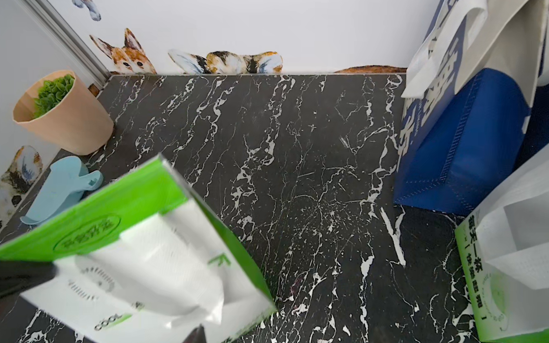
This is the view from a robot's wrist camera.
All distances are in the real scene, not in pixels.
[request] Any idea how far point (334, 202) is from point (398, 119)? Roughly is fine.
[reply] 18 cm
[request] What's the depth of point (413, 231) in this frame? Roughly is fine.
[reply] 35 cm
[request] Please give distance of point (413, 231) from point (173, 9). Roughly is fine.
[reply] 59 cm
[request] As seen in the photo, which lies farther from the camera: point (296, 332) or point (334, 202)?
[reply] point (334, 202)
[request] For this image, determine the depth of point (398, 119). Roughly is fine.
[reply] 45 cm
[request] What's the z-distance of point (65, 296) from the camera? Roughly is fine.
[reply] 17 cm
[request] how far between point (296, 332) and point (65, 296)
Roughly is fine.
[reply] 25 cm
[request] How far is point (173, 9) from where the picture was taken? Roughly is fine.
[reply] 58 cm
